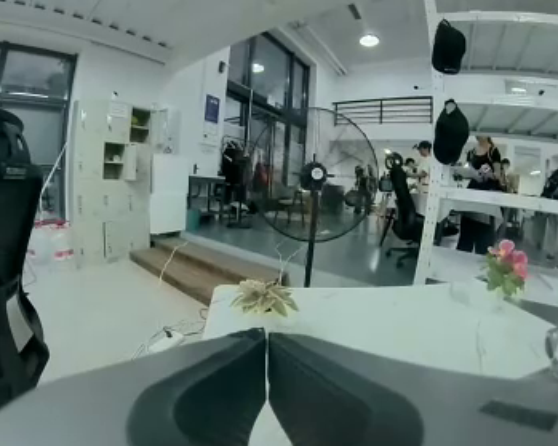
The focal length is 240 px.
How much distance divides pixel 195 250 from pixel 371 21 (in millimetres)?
6183

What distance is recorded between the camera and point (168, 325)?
59.46 inches

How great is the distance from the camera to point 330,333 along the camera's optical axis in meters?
0.345

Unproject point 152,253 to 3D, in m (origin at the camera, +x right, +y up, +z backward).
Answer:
(-1.444, -0.354, -2.534)

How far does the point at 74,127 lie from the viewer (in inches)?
75.64

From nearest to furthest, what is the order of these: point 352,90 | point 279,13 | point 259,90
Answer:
1. point 279,13
2. point 259,90
3. point 352,90

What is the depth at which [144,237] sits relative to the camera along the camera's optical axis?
105.47 inches

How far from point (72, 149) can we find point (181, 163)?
1294mm

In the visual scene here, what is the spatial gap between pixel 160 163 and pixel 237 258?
4.898 ft

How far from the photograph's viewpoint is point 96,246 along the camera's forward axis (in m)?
2.224

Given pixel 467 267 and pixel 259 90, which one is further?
pixel 259 90

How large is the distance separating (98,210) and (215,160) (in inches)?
84.76

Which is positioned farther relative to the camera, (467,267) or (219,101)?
(219,101)

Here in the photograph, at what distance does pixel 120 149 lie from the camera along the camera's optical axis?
2.345 m

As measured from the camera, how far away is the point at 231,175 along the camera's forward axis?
13.419 feet

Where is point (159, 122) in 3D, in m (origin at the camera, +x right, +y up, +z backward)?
(-1.413, 1.200, -2.523)

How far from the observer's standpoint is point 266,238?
303.1cm

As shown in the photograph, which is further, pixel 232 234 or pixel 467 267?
pixel 232 234

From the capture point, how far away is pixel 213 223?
3754mm

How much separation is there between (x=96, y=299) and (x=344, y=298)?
2072mm

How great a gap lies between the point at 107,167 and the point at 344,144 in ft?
8.234

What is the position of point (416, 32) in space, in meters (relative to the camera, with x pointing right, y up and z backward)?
(3.368, 4.542, -4.446)

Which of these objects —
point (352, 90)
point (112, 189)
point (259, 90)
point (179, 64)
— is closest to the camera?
point (112, 189)
